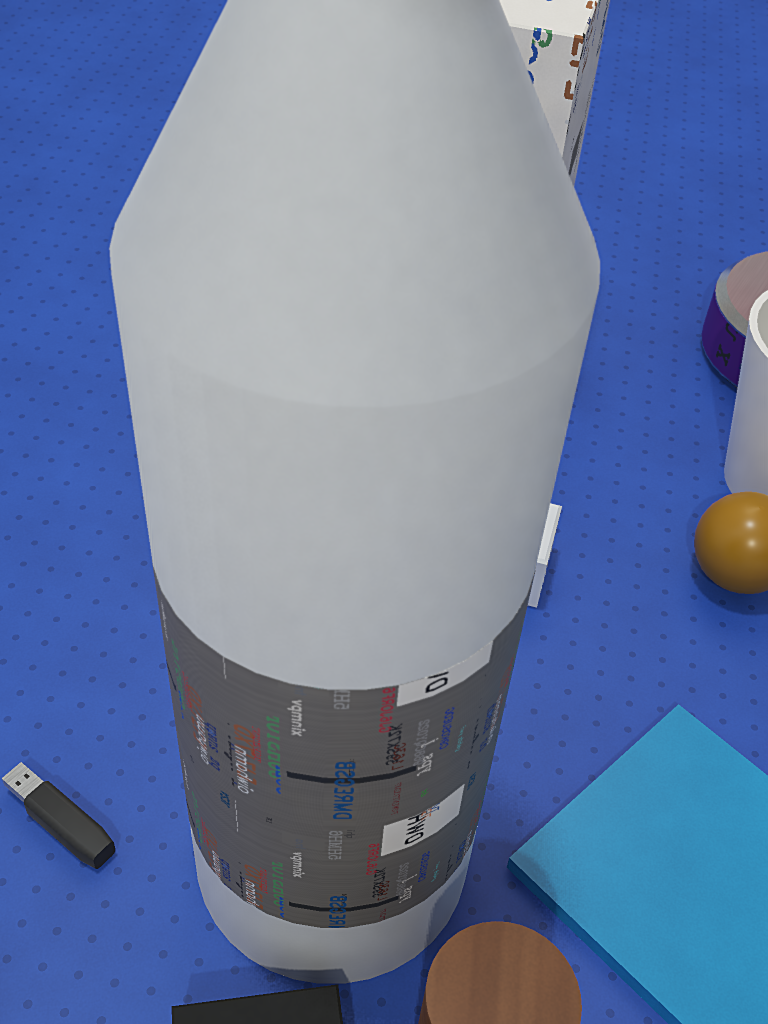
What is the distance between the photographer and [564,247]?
194 millimetres

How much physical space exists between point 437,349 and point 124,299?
0.055 metres

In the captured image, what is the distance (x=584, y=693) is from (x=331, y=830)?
0.170 metres

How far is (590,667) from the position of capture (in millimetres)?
437

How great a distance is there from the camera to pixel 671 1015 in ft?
1.135

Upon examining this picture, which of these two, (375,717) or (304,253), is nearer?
(304,253)

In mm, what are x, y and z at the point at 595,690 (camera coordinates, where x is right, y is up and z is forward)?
(77, -65, 430)

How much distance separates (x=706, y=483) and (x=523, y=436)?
32.4cm

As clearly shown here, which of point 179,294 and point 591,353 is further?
point 591,353

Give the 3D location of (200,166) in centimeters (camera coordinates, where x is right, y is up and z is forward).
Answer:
(-2.8, 5.3, 18.1)

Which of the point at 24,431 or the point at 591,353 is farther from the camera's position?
the point at 591,353

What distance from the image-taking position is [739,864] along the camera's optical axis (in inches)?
14.91

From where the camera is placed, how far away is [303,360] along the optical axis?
181mm

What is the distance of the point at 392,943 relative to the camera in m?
0.341

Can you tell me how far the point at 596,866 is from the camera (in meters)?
0.376

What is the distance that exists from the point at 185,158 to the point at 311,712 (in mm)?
117

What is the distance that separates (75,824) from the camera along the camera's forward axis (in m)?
0.372
